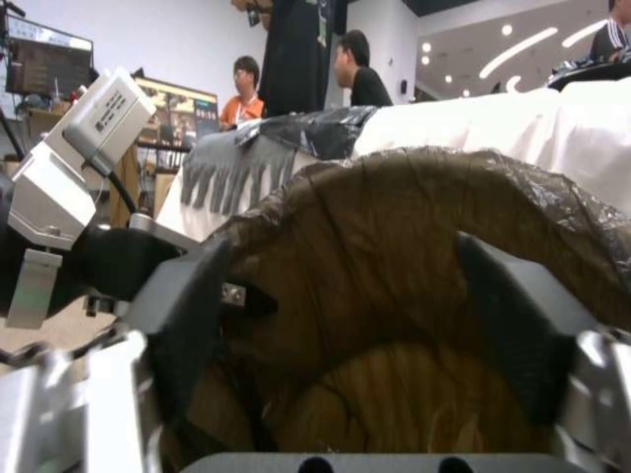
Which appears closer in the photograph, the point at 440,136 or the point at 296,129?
the point at 440,136

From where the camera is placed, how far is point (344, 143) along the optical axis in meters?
0.499

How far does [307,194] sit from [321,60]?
129.5cm

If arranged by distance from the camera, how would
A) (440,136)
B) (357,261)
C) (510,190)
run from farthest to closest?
(440,136) > (357,261) > (510,190)

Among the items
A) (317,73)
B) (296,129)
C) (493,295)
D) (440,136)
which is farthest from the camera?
(317,73)

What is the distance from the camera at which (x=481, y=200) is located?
0.151 metres

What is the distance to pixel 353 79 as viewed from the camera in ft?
5.503

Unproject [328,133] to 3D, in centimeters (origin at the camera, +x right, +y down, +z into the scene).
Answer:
(1.4, -12.7, 52.0)

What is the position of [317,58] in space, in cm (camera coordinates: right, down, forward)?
(-1.1, -55.4, 131.2)

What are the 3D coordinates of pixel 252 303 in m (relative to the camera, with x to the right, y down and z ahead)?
(-0.043, 0.032, 0.207)

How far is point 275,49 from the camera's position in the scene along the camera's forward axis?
1.303 meters

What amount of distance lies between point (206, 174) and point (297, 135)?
0.294 m

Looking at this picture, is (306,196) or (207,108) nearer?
(306,196)

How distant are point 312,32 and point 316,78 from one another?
0.434 feet

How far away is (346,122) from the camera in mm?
513

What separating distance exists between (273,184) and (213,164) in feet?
0.729

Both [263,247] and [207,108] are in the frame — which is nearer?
[263,247]

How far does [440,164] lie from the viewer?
0.156 metres

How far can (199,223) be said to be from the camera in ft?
2.447

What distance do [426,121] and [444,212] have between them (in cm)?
28.4

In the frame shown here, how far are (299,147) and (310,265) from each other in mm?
367

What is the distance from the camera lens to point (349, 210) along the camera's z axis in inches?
7.18

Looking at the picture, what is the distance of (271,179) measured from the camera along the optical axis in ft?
1.904
